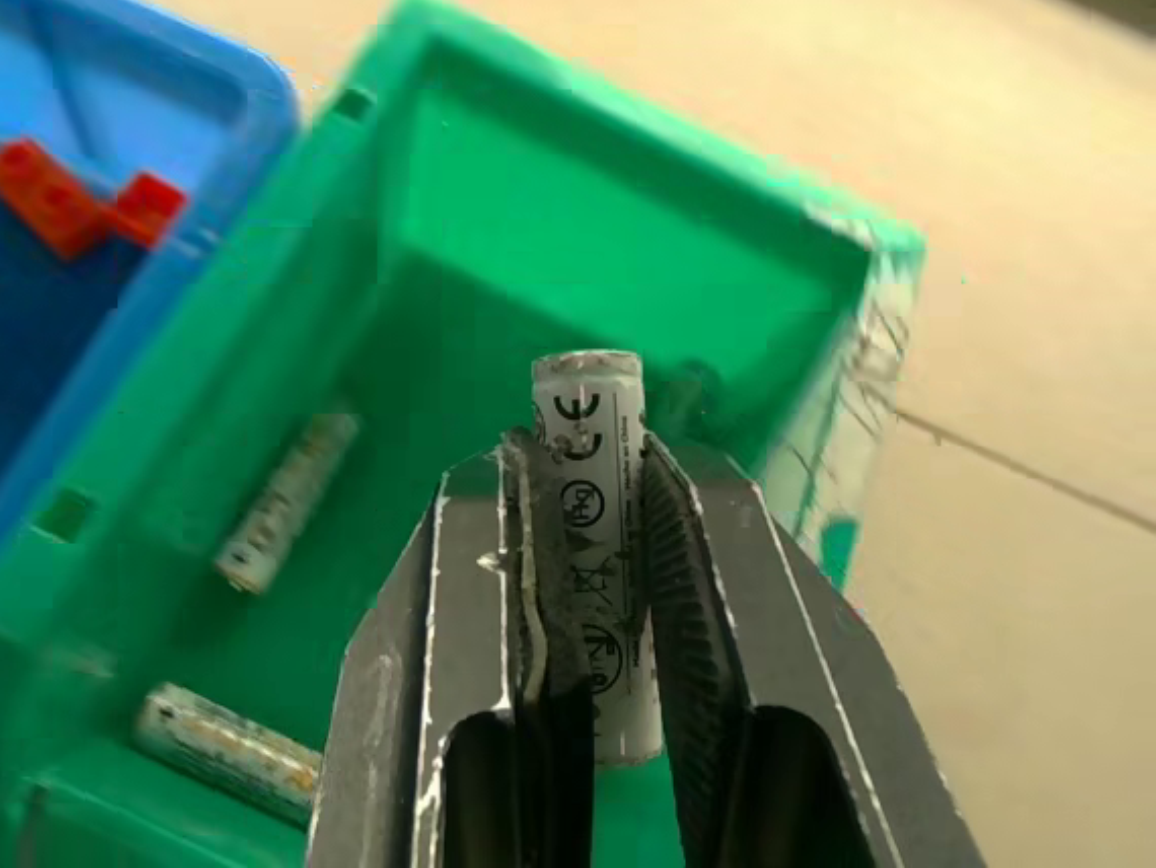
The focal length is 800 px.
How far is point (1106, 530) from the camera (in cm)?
24.5
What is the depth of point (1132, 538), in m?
0.246
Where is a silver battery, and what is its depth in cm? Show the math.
Position in the image: (252, 554)
Edges: (236, 584), (339, 412)
Size in the image = √((339 − 236)² + (584 − 412)²) = 200 px
Physical size ≈ 4.7 cm
Depth = focal length × physical size / size in the image = 800 × 4.7 / 200 = 18.8 cm
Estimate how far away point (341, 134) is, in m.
0.154
